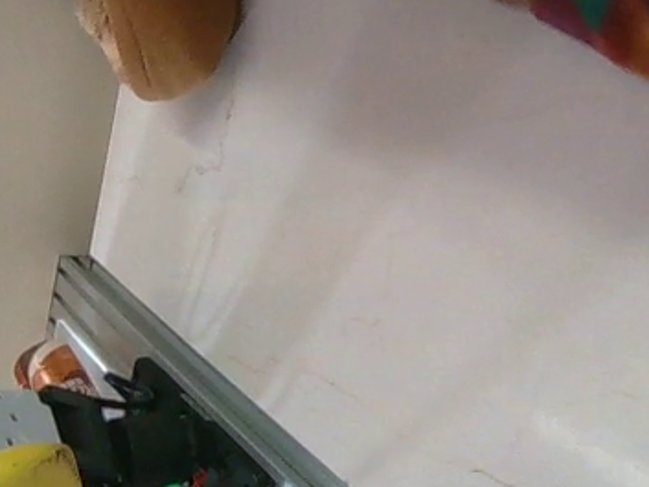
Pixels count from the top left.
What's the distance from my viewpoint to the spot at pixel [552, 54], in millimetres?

It's about 357 mm away.

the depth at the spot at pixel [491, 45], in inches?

Roughly 15.2 in.

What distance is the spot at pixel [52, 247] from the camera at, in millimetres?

Close to 815 mm.

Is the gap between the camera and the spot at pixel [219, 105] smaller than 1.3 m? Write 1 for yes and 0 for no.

1

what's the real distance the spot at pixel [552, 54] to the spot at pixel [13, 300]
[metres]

roughly 0.660 m

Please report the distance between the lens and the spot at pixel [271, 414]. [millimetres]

Its depth is about 532 mm.

